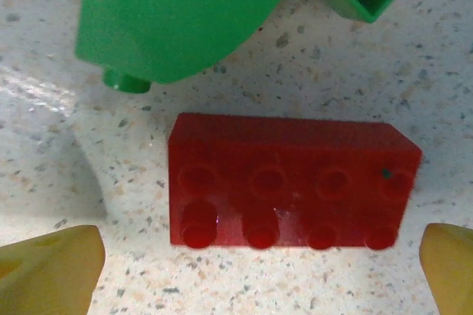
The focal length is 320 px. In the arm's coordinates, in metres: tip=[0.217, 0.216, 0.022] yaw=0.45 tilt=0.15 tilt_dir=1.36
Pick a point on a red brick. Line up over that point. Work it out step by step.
Red brick: pixel (293, 181)
Going straight down, the gripper lands at: (261, 241)
Offset right in the image ≈ 0.008 m
Offset up in the image ≈ 0.023 m
Image right, in the arm's axes = (cos(yaw), sin(yaw)) = (cos(0.45), sin(0.45)) = (0.900, 0.435)
Image up, in the arm's axes = (-sin(yaw), cos(yaw)) = (-0.435, 0.900)
Move = offset right * image right + offset up * image up = 0.008 * (0.900, 0.435) + 0.023 * (-0.435, 0.900) = (-0.003, 0.024) m
Goal = tip + move = (0.217, 0.216) + (-0.003, 0.024) = (0.214, 0.240) m
Length of the move = sqrt((-0.003)^2 + 0.024^2) = 0.024 m
Lined up before moving (within 0.02 m)? 0.024 >= 0.02, so no
